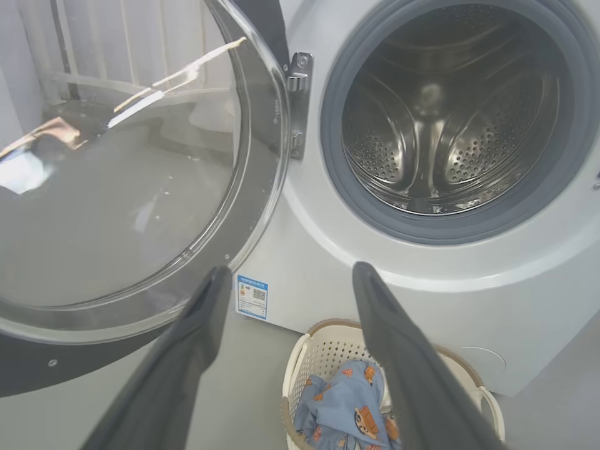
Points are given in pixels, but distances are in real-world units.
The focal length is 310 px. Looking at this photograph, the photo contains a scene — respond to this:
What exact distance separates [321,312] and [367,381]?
0.140 meters

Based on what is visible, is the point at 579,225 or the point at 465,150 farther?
the point at 465,150

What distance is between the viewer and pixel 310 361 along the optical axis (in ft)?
1.684

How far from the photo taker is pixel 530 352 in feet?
1.623

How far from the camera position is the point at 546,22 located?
0.293m

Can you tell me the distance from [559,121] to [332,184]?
283 mm

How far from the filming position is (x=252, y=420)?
50.0 centimetres

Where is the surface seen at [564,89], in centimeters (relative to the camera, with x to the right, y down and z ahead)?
(29.6, -15.2, 33.4)

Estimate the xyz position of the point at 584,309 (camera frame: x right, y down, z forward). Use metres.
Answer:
(0.406, 0.120, 0.432)

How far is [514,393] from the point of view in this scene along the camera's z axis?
549 mm

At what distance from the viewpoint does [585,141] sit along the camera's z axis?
0.345m

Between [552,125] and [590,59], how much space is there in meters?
0.077

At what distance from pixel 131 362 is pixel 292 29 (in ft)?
1.909

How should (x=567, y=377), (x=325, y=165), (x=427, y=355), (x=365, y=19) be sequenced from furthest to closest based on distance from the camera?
(x=567, y=377) → (x=325, y=165) → (x=365, y=19) → (x=427, y=355)

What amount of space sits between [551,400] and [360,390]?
0.424 m

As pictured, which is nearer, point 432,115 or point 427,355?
point 427,355

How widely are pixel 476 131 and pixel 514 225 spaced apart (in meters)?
0.299

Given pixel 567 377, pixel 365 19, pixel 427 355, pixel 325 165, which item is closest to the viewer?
pixel 427 355

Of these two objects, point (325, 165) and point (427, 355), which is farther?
point (325, 165)

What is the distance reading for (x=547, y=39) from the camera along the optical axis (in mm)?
309

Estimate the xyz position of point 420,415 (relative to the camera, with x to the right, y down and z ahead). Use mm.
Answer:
(25, 40, 65)

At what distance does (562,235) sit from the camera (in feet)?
1.316

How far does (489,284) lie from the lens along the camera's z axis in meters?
0.457
